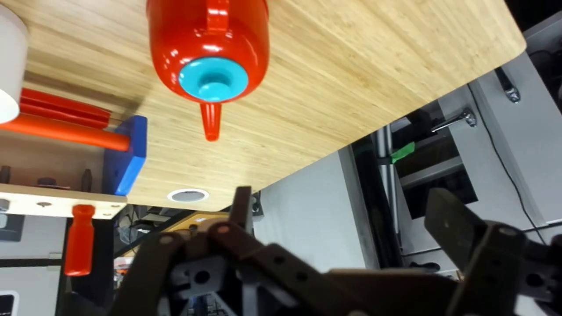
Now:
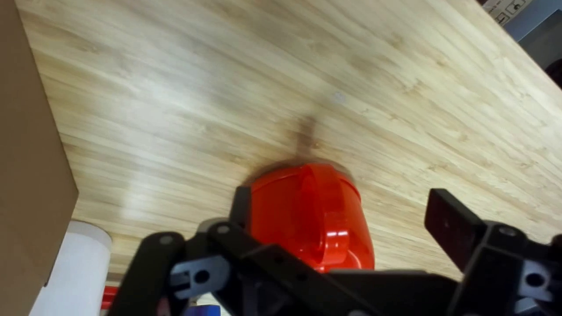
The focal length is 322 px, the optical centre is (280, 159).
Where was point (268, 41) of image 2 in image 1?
out of view
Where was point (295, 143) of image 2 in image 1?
out of view
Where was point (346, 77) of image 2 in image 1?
out of view
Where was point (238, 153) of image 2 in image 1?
out of view
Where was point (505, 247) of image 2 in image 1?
on the gripper
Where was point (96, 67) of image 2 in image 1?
out of view
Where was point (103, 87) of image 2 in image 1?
out of view
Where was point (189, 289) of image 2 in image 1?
on the gripper
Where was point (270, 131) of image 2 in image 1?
out of view
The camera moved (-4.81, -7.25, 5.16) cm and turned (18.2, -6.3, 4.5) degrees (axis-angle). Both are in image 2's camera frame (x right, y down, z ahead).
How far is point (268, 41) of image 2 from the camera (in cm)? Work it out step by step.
Match in image 1: out of view, so can't triangulate
Estimated depth: about 17.6 cm
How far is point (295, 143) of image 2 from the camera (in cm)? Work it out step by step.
Match in image 1: out of view, so can't triangulate
Estimated depth: about 23.6 cm
